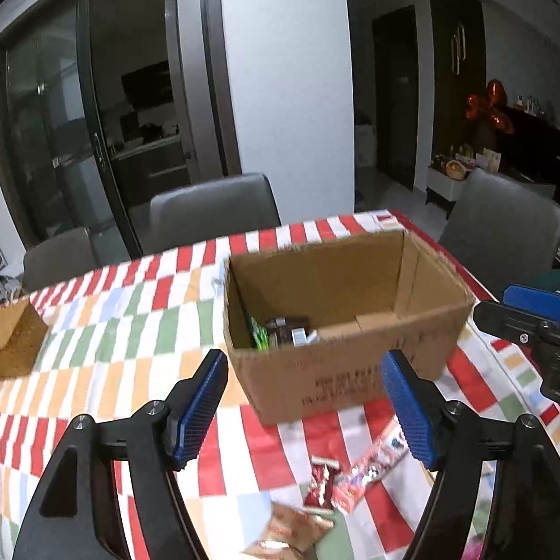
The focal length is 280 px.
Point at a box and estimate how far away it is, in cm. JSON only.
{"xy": [374, 294], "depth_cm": 38.8}
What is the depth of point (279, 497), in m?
0.23
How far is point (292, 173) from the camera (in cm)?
133.5
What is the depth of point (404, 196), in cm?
263.5
